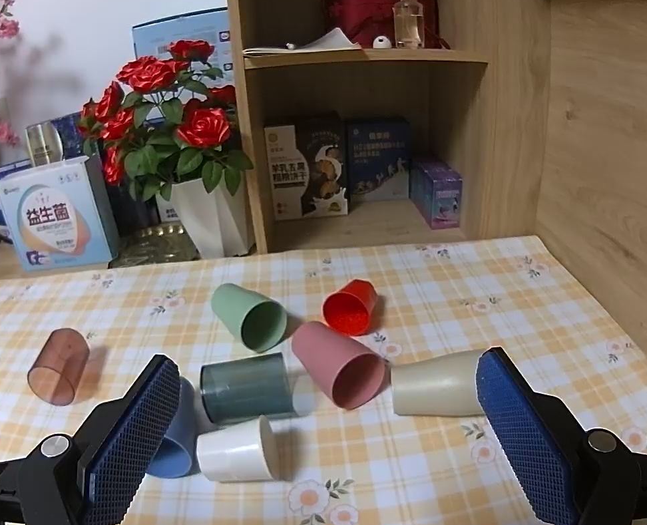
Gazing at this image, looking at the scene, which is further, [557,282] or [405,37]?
[405,37]

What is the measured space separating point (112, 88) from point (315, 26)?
49.4 centimetres

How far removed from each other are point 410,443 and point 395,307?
24.3 centimetres

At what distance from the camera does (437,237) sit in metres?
0.832

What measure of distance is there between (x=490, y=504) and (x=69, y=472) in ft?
1.221

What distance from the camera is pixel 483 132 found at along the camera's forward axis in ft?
2.238

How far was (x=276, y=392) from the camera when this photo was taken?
1.313ft

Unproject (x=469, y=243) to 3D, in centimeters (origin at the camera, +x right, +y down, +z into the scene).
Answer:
(27.9, -3.5, 75.3)

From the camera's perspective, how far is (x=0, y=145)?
93.6cm

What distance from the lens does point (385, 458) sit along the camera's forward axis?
377 mm

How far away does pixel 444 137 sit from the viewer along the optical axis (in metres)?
0.881

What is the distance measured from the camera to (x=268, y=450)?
354mm

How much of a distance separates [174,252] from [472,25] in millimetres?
756

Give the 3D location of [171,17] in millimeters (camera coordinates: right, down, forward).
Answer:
(-346, -553, 769)

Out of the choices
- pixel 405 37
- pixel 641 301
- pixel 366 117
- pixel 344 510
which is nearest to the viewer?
pixel 344 510

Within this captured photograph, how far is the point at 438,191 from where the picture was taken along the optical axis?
81.9cm

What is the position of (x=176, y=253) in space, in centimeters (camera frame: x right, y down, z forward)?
(-31.6, -1.9, 84.4)

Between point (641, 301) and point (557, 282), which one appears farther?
point (557, 282)

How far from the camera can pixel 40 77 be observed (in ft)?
2.823

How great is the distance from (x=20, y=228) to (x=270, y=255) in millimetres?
609

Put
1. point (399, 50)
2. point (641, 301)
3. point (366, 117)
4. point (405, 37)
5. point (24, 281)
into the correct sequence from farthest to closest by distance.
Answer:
1. point (366, 117)
2. point (24, 281)
3. point (405, 37)
4. point (399, 50)
5. point (641, 301)

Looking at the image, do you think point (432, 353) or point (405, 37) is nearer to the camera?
point (432, 353)

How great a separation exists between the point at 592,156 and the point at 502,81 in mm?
203
